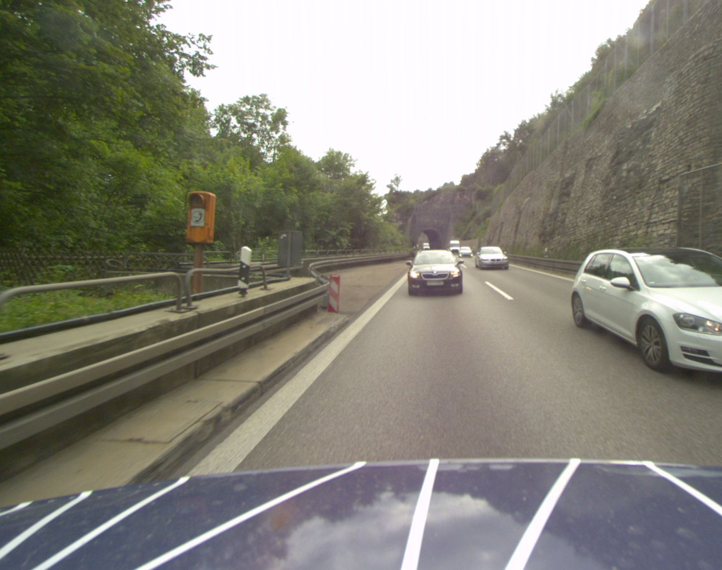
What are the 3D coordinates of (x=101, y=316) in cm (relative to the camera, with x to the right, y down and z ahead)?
(-381, 44, 719)

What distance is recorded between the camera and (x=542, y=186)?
34.5 m

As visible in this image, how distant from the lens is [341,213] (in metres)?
37.1

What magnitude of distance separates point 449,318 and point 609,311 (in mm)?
4280

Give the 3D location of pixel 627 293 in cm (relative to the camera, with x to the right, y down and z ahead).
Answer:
(416, 16, 587)

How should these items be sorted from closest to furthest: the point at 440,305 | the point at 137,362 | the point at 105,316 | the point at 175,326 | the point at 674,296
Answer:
the point at 137,362, the point at 175,326, the point at 674,296, the point at 105,316, the point at 440,305

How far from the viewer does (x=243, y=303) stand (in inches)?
252

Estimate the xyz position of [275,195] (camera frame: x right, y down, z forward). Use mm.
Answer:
(-5012, -5598, 26854)

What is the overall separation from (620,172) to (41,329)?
21195 millimetres

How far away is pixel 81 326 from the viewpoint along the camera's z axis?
6.44m

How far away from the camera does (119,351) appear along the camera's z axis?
3.88m

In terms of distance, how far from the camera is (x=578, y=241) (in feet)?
64.2

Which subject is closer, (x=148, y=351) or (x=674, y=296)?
(x=148, y=351)

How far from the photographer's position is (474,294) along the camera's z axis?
13.5 meters

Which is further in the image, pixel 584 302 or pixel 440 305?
pixel 440 305

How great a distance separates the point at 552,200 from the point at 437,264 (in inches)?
745

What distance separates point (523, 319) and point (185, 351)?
683 cm

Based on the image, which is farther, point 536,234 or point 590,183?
point 536,234

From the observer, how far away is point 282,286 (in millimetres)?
8335

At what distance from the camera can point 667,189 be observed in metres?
13.4

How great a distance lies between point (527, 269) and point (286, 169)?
16.9 meters

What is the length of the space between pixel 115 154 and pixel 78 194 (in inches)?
283

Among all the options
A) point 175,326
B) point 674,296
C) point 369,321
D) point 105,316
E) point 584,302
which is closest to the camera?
point 175,326
